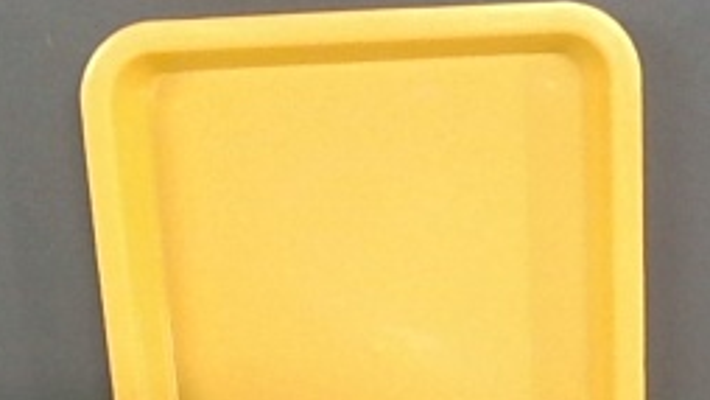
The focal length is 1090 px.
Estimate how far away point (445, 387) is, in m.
0.568
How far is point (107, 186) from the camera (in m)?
0.518
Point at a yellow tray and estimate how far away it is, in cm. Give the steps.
Location: (367, 219)
Edges: (109, 347), (642, 324)
Apparent span = √((642 - 109)² + (347 - 324)²) = 533 px
True span ≈ 26.3 cm
Distance from the camera = focal length × true span / apparent span = 1090 × 26.3 / 533 = 53.8 cm
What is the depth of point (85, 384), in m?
0.572
